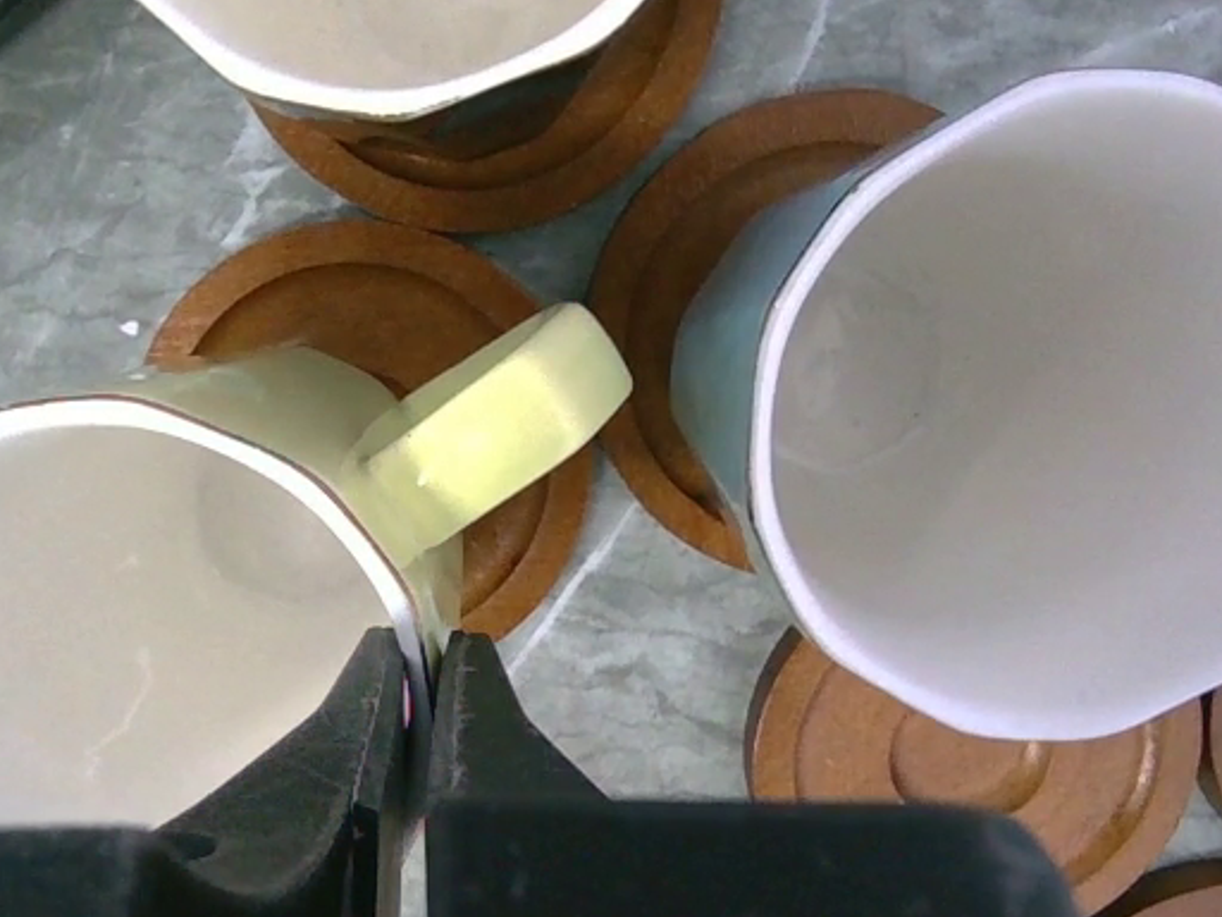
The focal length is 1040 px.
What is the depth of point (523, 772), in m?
0.090
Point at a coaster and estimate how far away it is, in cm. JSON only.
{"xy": [791, 139], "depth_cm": 22.5}
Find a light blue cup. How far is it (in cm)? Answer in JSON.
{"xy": [1051, 342], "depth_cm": 18.3}
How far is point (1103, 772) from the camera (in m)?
0.256
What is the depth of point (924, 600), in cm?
16.6
